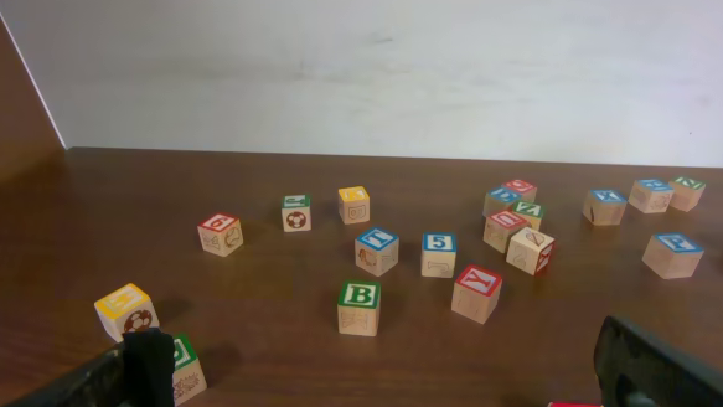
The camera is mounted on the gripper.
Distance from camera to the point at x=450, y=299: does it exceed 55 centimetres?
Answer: no
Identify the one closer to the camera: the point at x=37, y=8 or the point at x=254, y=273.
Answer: the point at x=254, y=273
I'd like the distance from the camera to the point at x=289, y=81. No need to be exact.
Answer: 58 centimetres
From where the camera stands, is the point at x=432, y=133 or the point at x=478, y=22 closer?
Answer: the point at x=478, y=22
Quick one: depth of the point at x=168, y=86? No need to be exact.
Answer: 61 centimetres
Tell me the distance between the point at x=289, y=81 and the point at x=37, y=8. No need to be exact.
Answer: 36 centimetres
